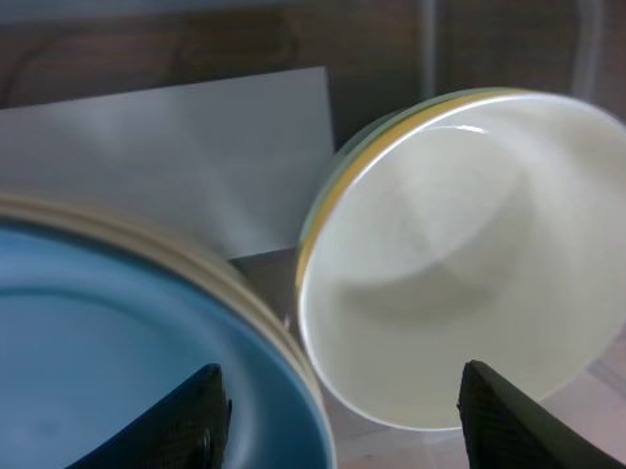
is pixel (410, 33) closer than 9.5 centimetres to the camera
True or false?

false

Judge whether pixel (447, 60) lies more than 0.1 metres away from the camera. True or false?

true

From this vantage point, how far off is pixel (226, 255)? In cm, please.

About 18.2 centimetres from the camera.

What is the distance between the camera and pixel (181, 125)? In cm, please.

15.9 centimetres.

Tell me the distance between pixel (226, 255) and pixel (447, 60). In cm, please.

Around 12.0 centimetres.

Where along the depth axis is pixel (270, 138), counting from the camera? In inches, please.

I'd estimate 6.5 inches.

